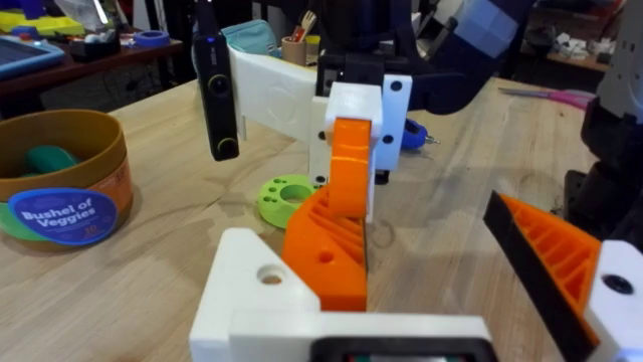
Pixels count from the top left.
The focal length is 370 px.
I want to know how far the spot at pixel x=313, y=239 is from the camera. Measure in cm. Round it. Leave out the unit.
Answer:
11
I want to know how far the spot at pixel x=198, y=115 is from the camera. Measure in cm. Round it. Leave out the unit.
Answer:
62
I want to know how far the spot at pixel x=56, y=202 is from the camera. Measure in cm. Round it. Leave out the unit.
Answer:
32
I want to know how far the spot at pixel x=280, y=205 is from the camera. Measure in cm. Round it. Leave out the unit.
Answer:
40
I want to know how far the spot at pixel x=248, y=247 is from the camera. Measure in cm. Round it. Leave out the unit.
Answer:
10
